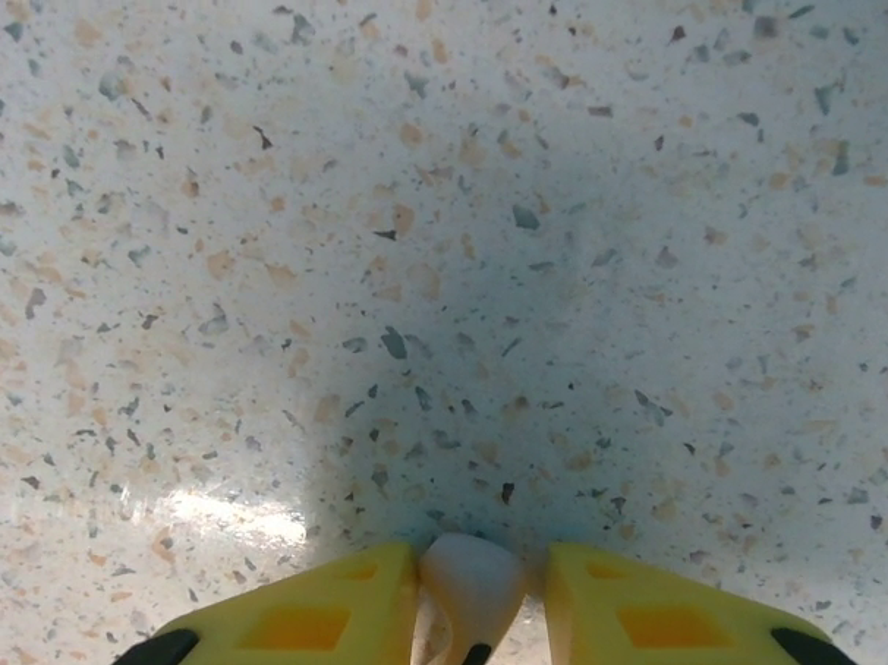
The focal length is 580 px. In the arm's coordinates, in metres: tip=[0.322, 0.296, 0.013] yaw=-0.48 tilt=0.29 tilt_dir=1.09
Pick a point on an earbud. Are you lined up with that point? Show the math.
Earbud: pixel (462, 579)
Spot straight below the gripper: (479, 570)
Gap right in the picture ~ -0.003 m
Gap up in the picture ~ 0.002 m
Picture right, in the arm's axes = (cos(yaw), sin(yaw)) = (cos(-0.48), sin(-0.48)) = (0.887, -0.462)
Picture up, in the arm's axes = (-sin(yaw), cos(yaw)) = (0.462, 0.887)
Move = gap right * picture right + gap up * picture up = -0.003 * (0.887, -0.462) + 0.002 * (0.462, 0.887) = (-0.002, 0.003) m
New position = tip + move = (0.322, 0.296) + (-0.002, 0.003) = (0.320, 0.299) m
Distance to move = sqrt((-0.002)**2 + 0.003**2) = 0.004 m
Lined up (within 0.02 m)? 0.004 < 0.02, so yes
